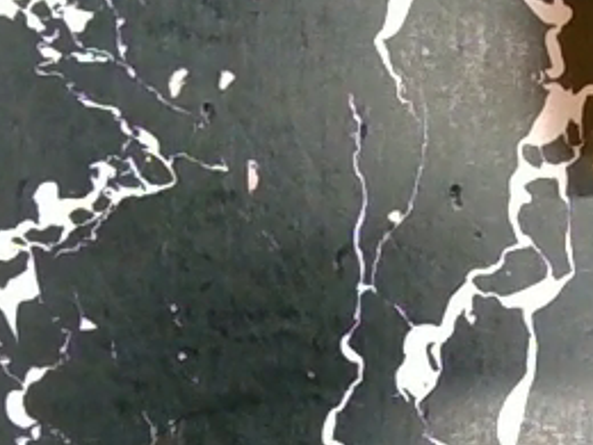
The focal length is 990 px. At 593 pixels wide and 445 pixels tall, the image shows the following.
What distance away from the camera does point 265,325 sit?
0.849 feet

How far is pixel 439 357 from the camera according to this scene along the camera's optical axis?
25.4cm

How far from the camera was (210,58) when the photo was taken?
0.26m

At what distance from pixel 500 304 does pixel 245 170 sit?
0.240 ft

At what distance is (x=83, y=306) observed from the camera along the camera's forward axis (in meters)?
0.26

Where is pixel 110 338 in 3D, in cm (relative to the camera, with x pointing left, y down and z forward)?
(4.6, 3.0, 26.3)

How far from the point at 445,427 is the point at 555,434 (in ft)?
0.10

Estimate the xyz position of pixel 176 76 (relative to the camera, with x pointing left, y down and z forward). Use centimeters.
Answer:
(2.8, -3.5, 25.9)

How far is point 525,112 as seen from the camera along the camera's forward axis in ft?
0.82

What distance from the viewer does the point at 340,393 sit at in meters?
0.26

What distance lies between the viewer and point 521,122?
250 mm

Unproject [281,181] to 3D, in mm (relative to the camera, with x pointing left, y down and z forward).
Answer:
(3, -10, 257)

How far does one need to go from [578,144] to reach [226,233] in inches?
3.63

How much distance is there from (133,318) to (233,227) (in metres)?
0.04

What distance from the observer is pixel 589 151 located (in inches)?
9.77

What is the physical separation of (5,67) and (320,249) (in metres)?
0.09

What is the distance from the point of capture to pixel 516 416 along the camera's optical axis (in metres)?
0.25
